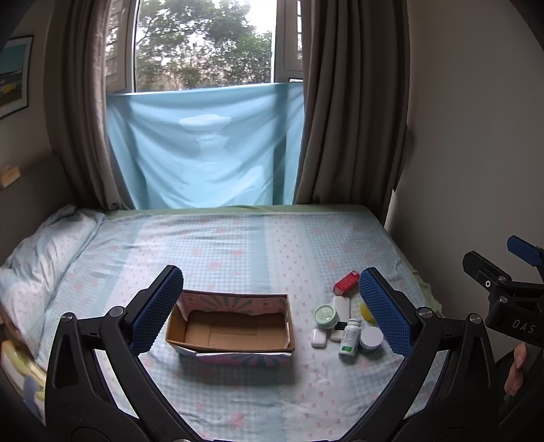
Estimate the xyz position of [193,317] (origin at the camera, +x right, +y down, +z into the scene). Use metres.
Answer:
(-0.221, 0.289, 0.517)

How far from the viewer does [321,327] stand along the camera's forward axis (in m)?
0.50

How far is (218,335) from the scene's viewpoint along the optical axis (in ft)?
1.58

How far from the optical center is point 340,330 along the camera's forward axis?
19.23 inches

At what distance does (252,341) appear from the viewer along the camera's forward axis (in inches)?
18.53

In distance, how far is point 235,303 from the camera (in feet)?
1.68

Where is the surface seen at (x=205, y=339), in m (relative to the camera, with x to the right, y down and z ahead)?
(-0.175, 0.327, 0.467)

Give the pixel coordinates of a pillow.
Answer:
[44, 255]

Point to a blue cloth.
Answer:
[204,146]

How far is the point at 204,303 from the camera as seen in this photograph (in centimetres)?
50.9

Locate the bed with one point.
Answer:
[238,245]

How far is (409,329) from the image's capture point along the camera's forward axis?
63mm

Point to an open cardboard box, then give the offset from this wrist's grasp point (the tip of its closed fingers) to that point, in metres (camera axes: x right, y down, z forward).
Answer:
[234, 328], offset (-0.098, 0.269, 0.371)

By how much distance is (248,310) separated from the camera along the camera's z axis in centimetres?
52.8
